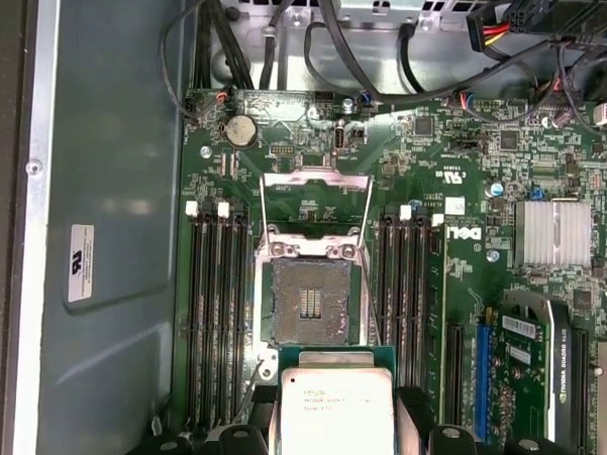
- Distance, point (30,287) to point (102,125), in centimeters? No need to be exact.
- Somewhere around 8 centimeters.
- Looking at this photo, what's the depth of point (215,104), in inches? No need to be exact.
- Point (215,104) sits about 11 inches away.
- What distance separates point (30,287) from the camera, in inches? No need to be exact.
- Looks like 5 inches.
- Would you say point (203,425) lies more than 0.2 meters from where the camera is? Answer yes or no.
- Yes
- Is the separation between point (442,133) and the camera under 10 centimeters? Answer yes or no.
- No
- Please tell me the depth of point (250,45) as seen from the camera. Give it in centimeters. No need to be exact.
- Somewhere near 29 centimeters.
